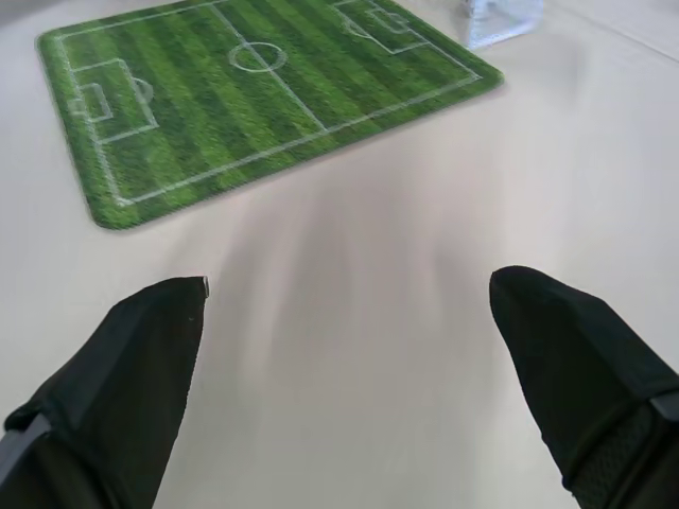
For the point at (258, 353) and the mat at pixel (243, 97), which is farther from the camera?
The mat at pixel (243, 97).
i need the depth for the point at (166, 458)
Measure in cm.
7.5 cm.
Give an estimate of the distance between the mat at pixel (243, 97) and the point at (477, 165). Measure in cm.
12.4 cm.
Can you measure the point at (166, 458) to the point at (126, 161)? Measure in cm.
15.0 cm.
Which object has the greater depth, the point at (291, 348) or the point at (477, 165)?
The point at (477, 165).
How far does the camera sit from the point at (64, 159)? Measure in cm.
18.9 cm.
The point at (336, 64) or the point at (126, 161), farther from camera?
The point at (336, 64).
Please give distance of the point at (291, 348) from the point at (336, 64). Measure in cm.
17.9 cm.
